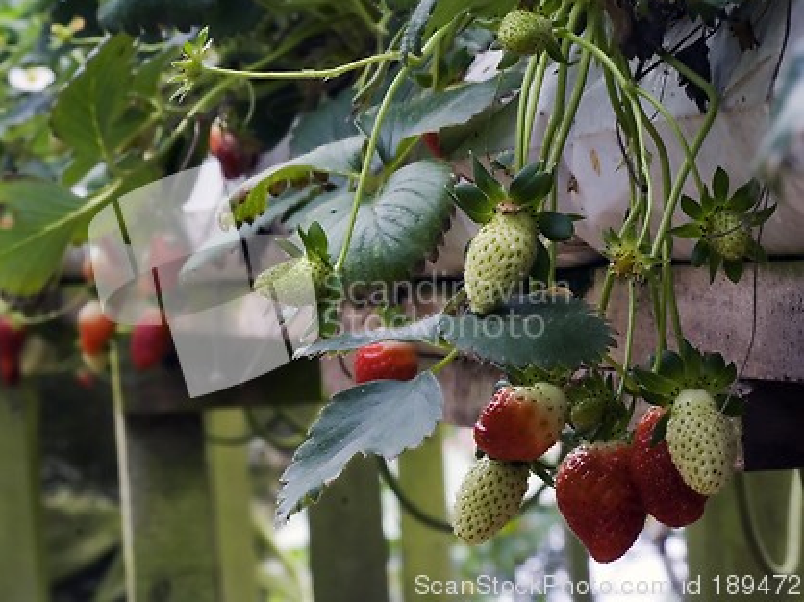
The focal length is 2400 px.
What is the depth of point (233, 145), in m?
1.145
